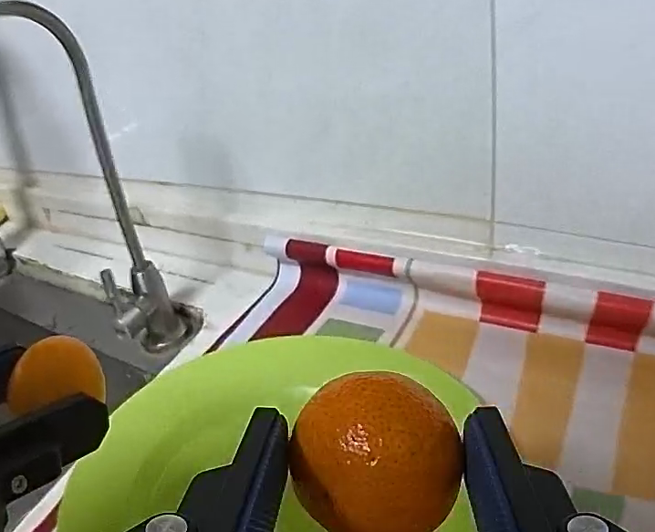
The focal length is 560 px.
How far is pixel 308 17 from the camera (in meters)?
0.321

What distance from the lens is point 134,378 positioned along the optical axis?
0.380 meters

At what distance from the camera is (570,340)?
0.323 meters

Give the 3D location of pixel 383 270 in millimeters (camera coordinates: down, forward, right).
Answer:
(3, 365, 36)

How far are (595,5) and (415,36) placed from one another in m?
0.103

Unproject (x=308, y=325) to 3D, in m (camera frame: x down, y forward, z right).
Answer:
(0.040, 0.375, -0.013)

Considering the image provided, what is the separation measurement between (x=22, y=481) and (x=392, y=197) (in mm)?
291

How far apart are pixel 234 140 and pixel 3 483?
0.326 m

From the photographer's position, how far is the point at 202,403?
30.4cm

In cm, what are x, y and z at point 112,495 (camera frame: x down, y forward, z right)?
(11.4, 25.2, -11.0)

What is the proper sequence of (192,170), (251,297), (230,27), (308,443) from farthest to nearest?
(192,170) → (251,297) → (230,27) → (308,443)

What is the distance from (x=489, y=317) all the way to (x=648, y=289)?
0.103 meters

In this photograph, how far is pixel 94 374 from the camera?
169 millimetres

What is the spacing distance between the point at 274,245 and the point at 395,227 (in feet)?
0.287

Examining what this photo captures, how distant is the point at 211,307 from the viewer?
0.410 meters

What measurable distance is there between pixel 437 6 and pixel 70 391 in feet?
0.847

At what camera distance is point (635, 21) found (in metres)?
0.233

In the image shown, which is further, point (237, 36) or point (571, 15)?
point (237, 36)

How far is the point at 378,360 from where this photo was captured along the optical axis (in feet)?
1.016

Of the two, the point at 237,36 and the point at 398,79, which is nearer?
the point at 398,79

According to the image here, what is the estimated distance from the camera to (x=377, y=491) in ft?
0.346

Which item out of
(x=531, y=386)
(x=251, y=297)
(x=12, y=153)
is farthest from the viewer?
(x=12, y=153)
